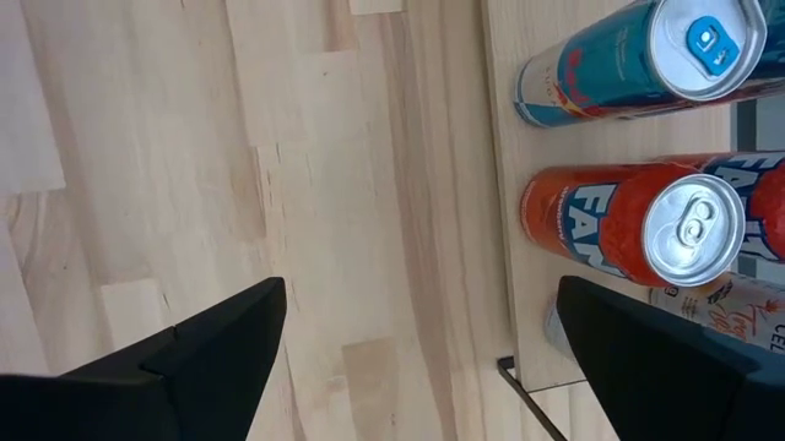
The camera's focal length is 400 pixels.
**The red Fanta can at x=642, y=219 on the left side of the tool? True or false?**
false

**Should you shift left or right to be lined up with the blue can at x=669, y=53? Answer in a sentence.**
Relative to my fingers, the blue can at x=669, y=53 is on my right.

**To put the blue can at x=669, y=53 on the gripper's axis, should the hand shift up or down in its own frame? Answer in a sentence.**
To aim directly at the blue can at x=669, y=53, the end effector must shift, in its own frame, up.

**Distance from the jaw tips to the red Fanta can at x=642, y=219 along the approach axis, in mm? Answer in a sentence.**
The remaining forward travel before the fingers are even with the red Fanta can at x=642, y=219 is 79 millimeters.

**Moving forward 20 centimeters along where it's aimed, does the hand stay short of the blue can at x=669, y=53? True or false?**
false

